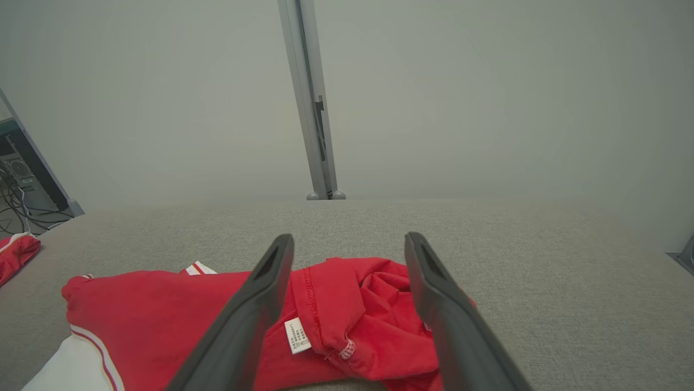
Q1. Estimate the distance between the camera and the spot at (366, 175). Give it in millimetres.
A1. I'd say 778 millimeters.

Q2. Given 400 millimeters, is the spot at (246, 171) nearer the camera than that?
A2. No

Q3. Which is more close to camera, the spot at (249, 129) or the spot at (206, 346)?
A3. The spot at (206, 346) is closer.

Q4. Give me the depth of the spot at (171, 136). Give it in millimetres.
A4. About 819 millimeters from the camera.

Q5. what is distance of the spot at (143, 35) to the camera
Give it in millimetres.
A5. That's 694 millimeters.

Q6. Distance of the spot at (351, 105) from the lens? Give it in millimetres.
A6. Maybe 696 millimeters.

